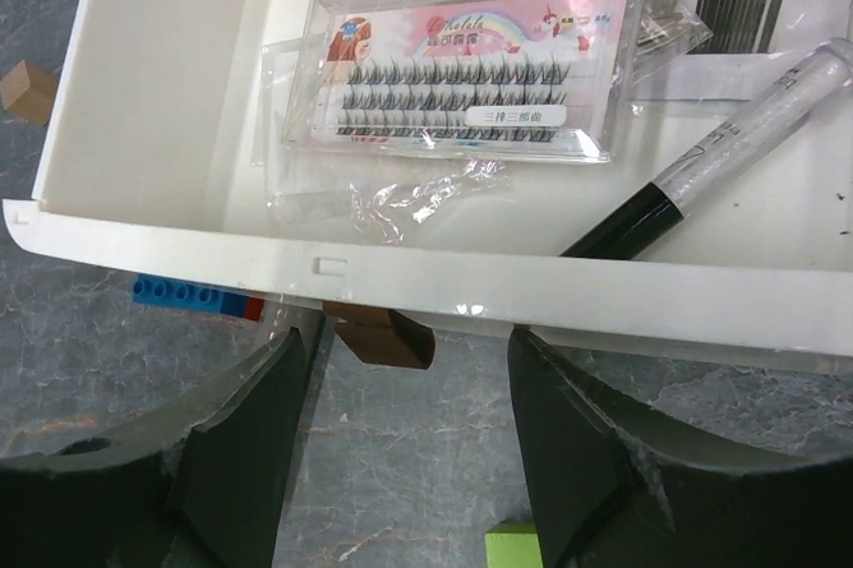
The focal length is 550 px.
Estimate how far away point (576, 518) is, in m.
0.088
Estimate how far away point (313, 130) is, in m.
0.207
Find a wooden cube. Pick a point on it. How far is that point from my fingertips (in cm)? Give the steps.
Where the fingertips would meet: pixel (405, 342), depth ≈ 15.0 cm
Wooden cube: pixel (28, 86), depth ≈ 40.4 cm
Forward = object depth − fingertip depth = 40.4 − 15.0 = 25.4 cm
Right of the fingertips ≈ -28.1 cm
Down from the fingertips ≈ -16.0 cm
Distance = √(forward² + right² + down²) = √(25.4² + (-28.1)² + (-16.0)²) = 41.1 cm
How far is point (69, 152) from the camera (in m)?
0.183
